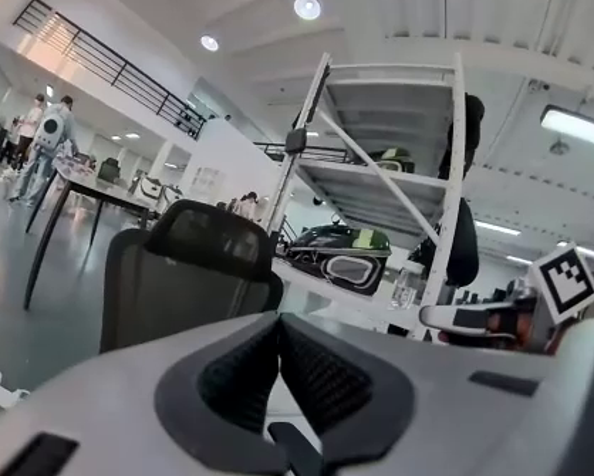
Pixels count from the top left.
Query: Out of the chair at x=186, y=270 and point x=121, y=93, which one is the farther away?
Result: Point x=121, y=93
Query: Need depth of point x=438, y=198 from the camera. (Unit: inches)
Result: Around 28.1 in
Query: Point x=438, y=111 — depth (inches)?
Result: Around 30.5 in
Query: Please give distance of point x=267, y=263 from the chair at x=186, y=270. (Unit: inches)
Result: Around 9.4 in
